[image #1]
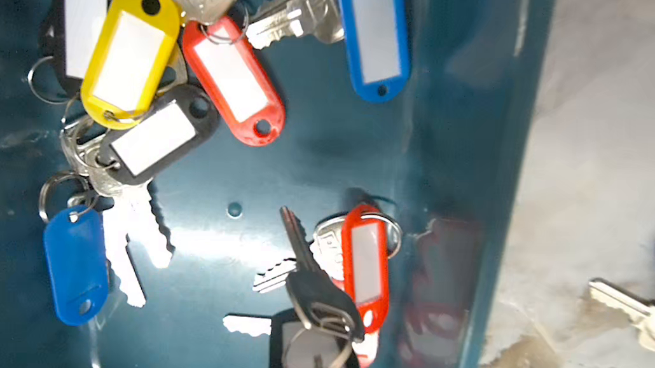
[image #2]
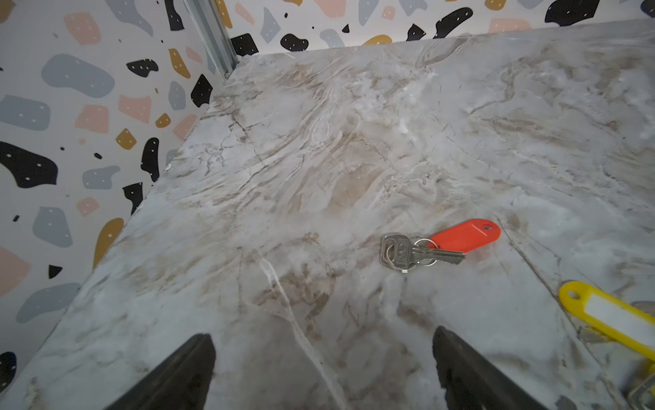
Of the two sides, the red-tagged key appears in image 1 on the left.
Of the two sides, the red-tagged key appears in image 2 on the right.
